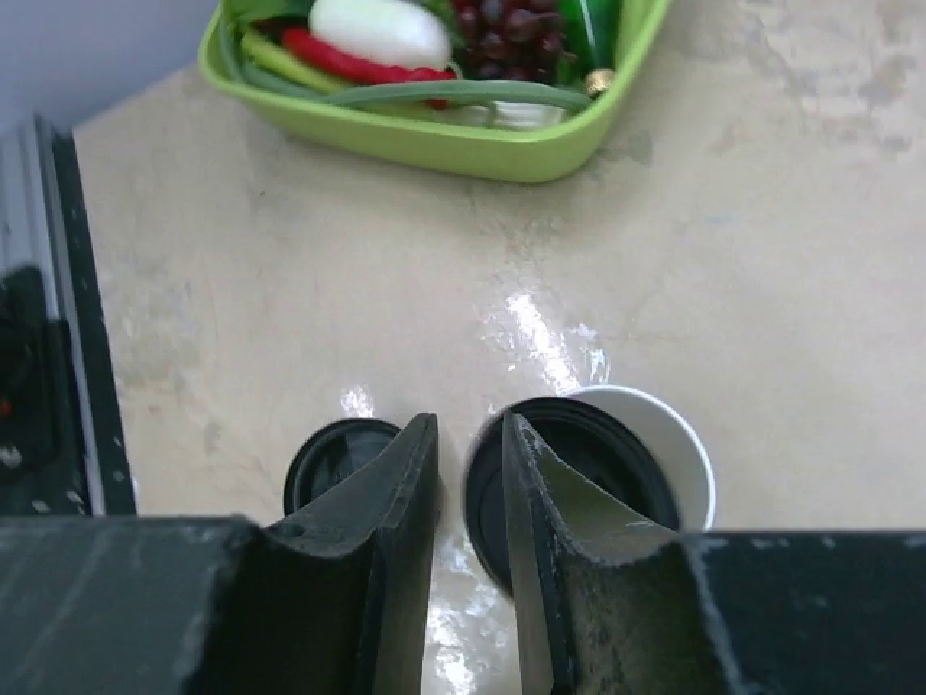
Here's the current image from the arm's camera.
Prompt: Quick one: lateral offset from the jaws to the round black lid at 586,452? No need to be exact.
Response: 2 in to the right

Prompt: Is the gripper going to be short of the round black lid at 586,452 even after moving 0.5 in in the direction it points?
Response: yes

